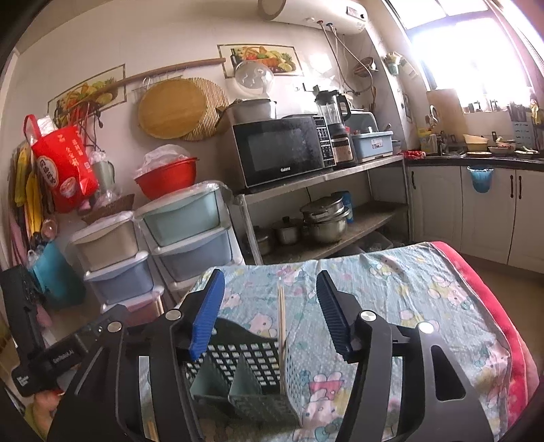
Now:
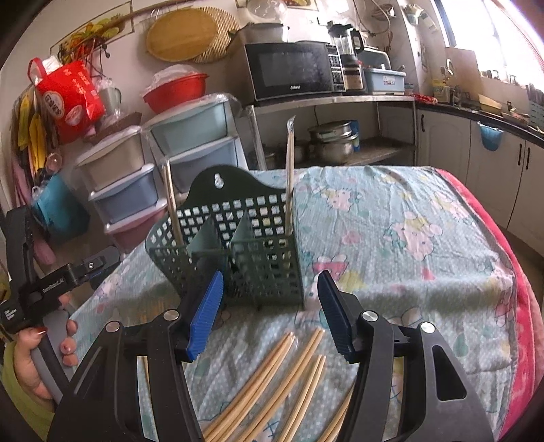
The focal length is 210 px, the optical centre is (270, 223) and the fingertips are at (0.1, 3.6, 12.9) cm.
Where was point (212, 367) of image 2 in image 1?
out of view
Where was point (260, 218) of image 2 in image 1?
[255, 358]
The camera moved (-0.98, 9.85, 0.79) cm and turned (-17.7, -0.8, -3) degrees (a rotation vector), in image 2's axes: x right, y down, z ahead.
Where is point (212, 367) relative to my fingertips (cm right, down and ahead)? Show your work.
Same point in image 1: out of view, so can't triangulate
Depth: about 18.2 cm
Right of the camera: about -6.3 cm
Down from the camera: about 15.6 cm
From the fingertips = (right, down, depth) - fingertips = (-6.3, 15.6, 18.2) - (0.1, 3.6, 12.9) = (-6.4, 12.0, 5.3) cm
Would closing now pinch that exact spot? no
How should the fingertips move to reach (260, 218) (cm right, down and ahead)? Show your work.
Same point in image 1: (255, 358)
Lens distortion: too large to triangulate
Depth: about 25.4 cm
Right of the camera = (x - centre x) * depth / focal length = (260 - 270) * 25.4 / 210 = -1.2 cm
Down from the camera = (y - centre y) * depth / focal length = (218 - 223) * 25.4 / 210 = -0.6 cm
From the fingertips = (right, down, depth) - fingertips = (-1.2, -0.6, 25.4) - (0.1, 3.6, 12.9) = (-1.3, -4.2, 12.5) cm
Would closing now pinch that exact spot? no
